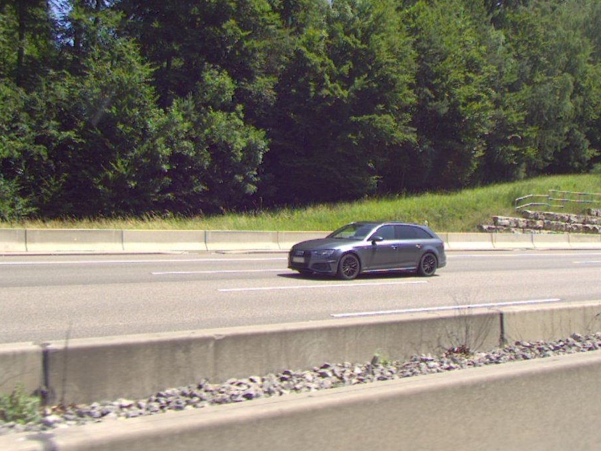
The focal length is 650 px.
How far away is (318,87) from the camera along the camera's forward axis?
4015 cm

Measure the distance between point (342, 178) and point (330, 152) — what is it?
2085mm

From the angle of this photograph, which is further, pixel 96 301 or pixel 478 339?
pixel 96 301

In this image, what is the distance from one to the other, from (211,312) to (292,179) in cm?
3382

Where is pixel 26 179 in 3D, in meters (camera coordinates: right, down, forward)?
(-15.01, -2.42, 34.22)

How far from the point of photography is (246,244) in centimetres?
2662

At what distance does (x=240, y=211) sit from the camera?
134ft

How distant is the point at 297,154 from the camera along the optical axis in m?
42.4

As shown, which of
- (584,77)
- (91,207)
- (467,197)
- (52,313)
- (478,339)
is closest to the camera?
(478,339)

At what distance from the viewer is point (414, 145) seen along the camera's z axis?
46827mm

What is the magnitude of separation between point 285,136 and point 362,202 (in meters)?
6.54

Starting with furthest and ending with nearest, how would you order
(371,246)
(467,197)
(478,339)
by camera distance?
(467,197), (371,246), (478,339)

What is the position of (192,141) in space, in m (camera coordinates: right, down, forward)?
(-6.52, -4.82, 38.57)

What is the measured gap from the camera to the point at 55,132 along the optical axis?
34.9 meters

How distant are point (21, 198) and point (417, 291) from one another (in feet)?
87.6

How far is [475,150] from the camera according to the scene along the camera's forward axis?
50.4 metres

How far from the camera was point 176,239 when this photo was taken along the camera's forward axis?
24842 millimetres

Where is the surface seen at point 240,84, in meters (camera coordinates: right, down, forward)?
(-3.86, -8.56, 41.01)

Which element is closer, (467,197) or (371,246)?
(371,246)

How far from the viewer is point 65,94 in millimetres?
35833

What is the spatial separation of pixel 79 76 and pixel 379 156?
21.1 m

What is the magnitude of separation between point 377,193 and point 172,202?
613 inches

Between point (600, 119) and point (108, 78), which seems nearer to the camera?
point (108, 78)
